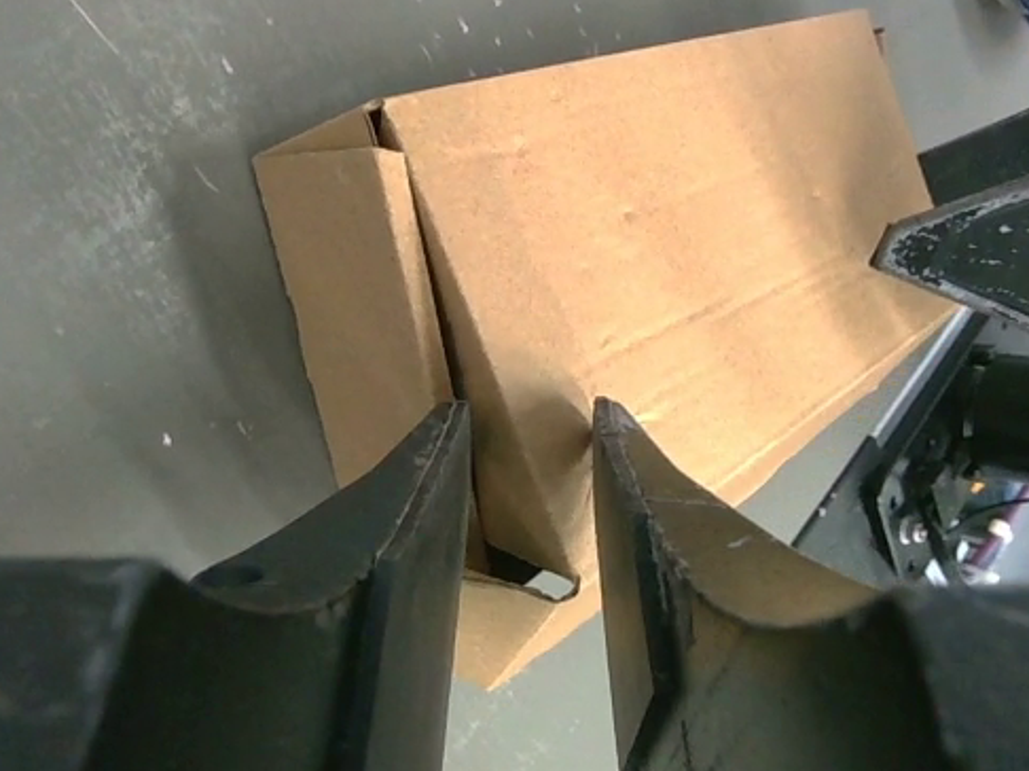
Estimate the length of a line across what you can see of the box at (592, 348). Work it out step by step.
Physical size ≈ 14.4 cm
Edges: (322, 424), (873, 271)
Size in the image = √((873 − 322)² + (424 − 271)²) = 572 px
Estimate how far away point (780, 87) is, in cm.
20.8
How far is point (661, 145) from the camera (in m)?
0.177
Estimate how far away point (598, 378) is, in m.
0.154
